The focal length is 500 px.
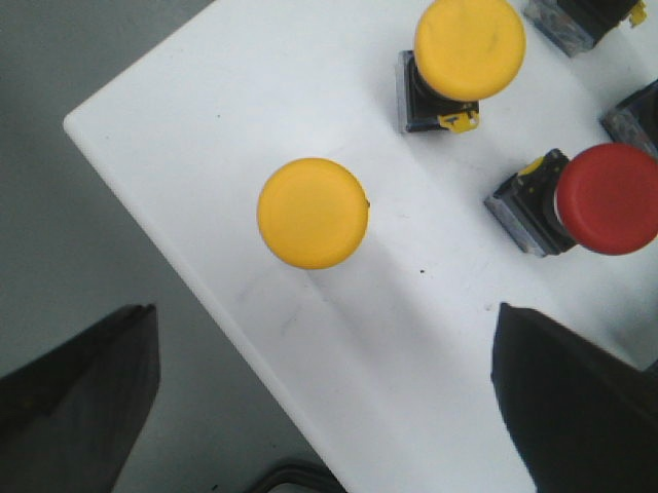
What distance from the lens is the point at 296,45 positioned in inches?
9.60

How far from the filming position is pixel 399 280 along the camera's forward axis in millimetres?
242

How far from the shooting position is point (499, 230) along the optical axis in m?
0.244

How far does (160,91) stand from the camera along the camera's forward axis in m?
0.242

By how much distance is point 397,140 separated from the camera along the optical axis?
24.4 cm

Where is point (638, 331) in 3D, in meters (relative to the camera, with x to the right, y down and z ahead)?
(0.148, 0.052, 0.244)

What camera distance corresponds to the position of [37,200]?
3.124ft

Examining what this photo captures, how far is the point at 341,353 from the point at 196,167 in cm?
11.3

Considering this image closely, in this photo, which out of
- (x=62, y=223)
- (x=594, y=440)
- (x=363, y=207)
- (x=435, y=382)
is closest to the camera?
(x=594, y=440)

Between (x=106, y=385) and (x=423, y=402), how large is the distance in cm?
18.8

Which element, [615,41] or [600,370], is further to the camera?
[615,41]

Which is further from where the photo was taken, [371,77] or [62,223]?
[62,223]

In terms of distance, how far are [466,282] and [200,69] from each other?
163 millimetres

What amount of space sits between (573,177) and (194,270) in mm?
167

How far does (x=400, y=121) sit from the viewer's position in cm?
23.9

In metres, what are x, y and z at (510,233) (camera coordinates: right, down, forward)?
(0.086, 0.005, 0.240)

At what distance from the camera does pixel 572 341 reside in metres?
0.085

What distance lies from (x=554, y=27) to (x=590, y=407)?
0.210 meters

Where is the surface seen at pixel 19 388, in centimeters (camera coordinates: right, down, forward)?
(-4.2, 2.2, 6.8)

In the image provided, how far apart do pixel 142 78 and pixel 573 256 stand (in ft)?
0.731

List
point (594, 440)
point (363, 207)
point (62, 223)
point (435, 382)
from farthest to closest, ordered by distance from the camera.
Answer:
point (62, 223) → point (435, 382) → point (363, 207) → point (594, 440)

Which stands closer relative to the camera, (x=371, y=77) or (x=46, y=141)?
(x=371, y=77)

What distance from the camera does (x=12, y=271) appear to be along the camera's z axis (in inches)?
37.13
